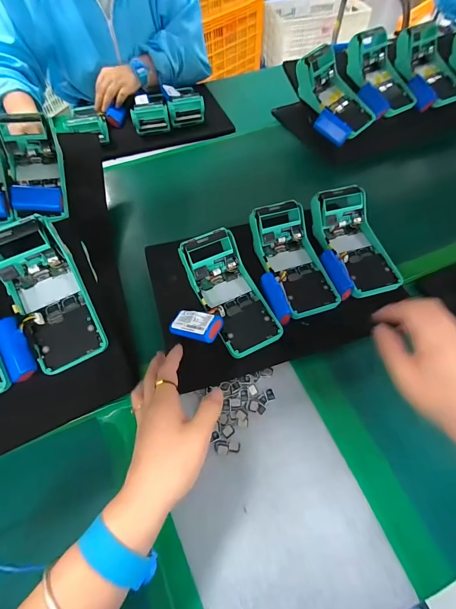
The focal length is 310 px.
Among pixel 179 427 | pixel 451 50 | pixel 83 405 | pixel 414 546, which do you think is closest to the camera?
pixel 179 427

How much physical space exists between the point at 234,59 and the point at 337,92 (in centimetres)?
170.9

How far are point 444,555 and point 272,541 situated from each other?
163 mm

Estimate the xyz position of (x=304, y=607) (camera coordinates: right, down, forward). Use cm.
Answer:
(6.9, 27.1, 27.4)

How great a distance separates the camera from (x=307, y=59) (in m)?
0.549

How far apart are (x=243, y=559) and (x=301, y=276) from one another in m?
0.332

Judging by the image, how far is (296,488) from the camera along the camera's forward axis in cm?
32.5

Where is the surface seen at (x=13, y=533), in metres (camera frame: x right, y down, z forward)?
(-0.264, 0.282, 0.377)

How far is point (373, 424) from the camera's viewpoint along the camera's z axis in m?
0.365

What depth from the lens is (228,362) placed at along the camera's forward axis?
15.32 inches

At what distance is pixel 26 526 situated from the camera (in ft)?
1.286

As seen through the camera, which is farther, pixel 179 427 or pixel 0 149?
pixel 0 149

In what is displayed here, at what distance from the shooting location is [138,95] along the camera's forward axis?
71.6 centimetres

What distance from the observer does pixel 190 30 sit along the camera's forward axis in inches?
28.77

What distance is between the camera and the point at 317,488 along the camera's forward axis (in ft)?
1.063

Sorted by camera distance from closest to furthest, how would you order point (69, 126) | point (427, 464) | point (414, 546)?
1. point (414, 546)
2. point (427, 464)
3. point (69, 126)

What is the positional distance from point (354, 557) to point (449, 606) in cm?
54.3

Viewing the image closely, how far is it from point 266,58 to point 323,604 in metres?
2.844

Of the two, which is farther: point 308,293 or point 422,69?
point 422,69

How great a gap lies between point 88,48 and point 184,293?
0.670 meters

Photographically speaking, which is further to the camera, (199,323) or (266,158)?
(266,158)

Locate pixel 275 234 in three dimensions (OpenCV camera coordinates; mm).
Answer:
(70, -103, 449)

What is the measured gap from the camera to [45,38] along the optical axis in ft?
2.223
